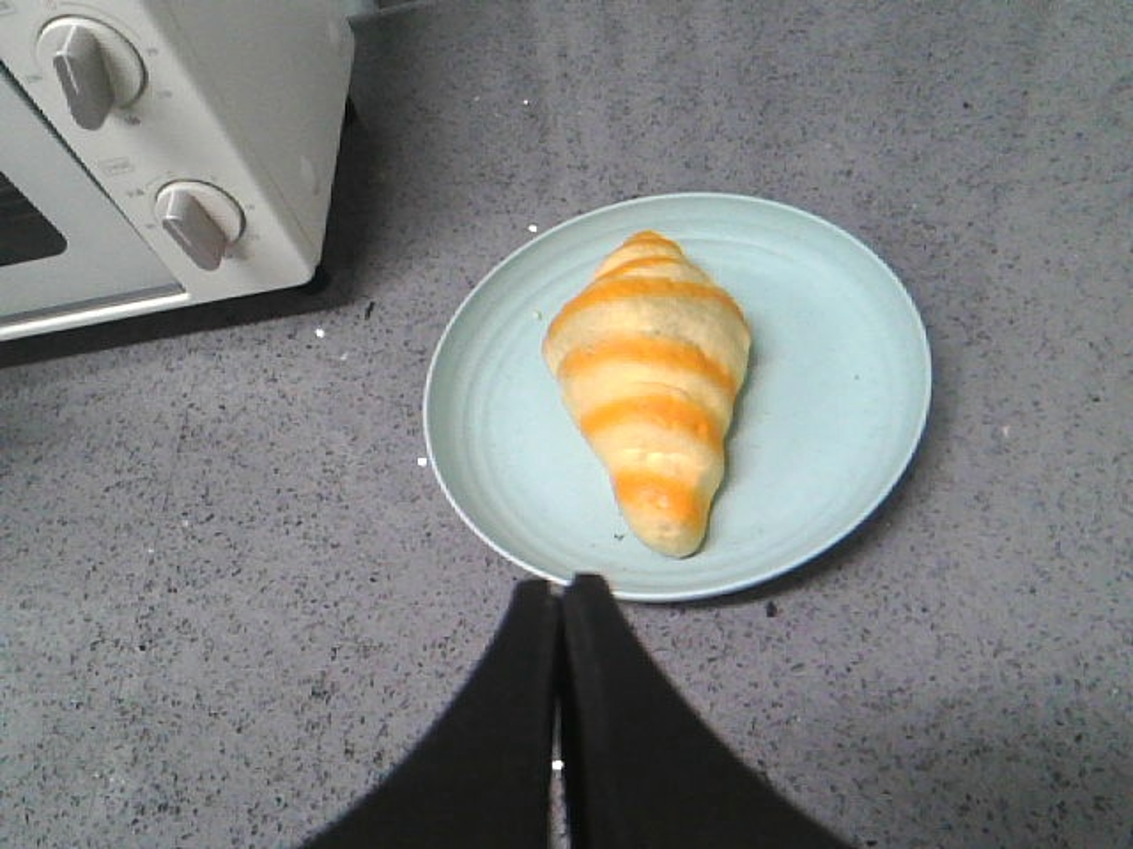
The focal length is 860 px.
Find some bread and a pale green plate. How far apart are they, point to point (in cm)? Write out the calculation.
Bread: at (654, 388), depth ~ 32.4 cm
Pale green plate: at (850, 372), depth ~ 35.5 cm
Gap in the image plane ~ 8.3 cm
Depth gap = 35.5 - 32.4 = 3.1 cm
Total distance = sqrt(gap in the image plane**2 + depth gap**2) = sqrt(8.3**2 + 3.1**2) = 8.9 cm
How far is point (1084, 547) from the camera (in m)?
0.298
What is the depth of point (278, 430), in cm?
40.6
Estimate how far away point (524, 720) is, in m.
0.079
